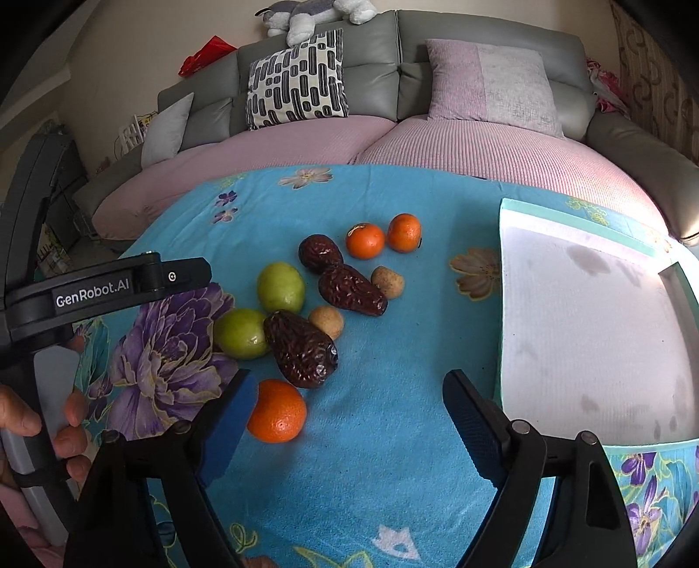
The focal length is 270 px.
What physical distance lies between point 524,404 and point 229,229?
361 millimetres

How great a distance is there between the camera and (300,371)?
0.496 feet

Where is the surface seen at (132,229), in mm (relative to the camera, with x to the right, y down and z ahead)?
(-887, -293, 804)

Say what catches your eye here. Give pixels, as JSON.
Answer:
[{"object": "pale tray", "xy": [586, 315]}]

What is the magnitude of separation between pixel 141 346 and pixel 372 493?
0.243 m

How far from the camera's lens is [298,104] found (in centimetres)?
69.6

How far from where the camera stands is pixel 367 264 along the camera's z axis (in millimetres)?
239

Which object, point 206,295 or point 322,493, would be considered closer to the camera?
point 322,493

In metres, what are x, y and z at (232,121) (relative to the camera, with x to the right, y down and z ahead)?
(-0.557, -0.860, 0.984)

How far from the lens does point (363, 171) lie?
372 millimetres

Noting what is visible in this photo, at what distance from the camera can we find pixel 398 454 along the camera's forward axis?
13.1cm

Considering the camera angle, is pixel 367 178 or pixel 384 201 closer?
pixel 384 201

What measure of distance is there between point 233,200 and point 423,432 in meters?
0.407

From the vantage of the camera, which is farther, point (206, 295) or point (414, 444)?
point (206, 295)

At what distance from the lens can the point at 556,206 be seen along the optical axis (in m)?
0.263

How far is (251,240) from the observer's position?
0.961 ft

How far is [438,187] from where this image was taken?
313 millimetres

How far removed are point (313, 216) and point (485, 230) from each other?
0.196 metres
